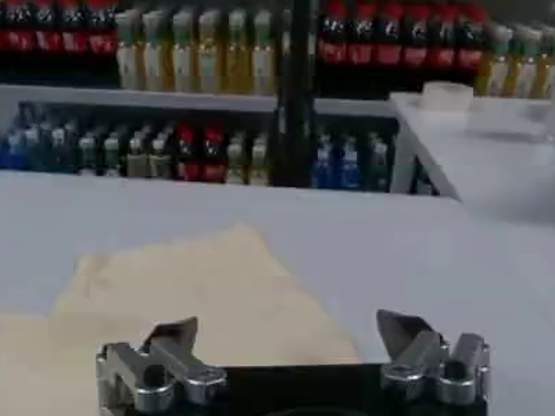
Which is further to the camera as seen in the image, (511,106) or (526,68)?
(526,68)

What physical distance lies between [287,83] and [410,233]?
0.77 metres

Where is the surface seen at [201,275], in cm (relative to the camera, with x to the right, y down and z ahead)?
(-6.3, 5.7, 38.4)

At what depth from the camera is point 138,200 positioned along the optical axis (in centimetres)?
50.6

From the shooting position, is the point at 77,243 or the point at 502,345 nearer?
the point at 502,345

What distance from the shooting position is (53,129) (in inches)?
53.69

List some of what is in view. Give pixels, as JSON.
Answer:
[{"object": "cream fabric", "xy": [176, 312]}]

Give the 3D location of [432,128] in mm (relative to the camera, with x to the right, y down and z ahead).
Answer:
(280, -144, 838)

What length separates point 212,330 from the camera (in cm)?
32.3

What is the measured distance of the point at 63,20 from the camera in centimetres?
122.5

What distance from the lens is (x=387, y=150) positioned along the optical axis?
1.31 meters

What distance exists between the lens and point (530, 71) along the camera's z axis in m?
1.22

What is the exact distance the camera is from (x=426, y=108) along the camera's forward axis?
0.96 metres

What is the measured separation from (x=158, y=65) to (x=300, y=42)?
40.0 centimetres

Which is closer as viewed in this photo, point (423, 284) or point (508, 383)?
point (508, 383)

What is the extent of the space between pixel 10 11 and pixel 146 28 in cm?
35.8

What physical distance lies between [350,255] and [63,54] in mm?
1154

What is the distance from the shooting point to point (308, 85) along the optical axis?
1156 millimetres
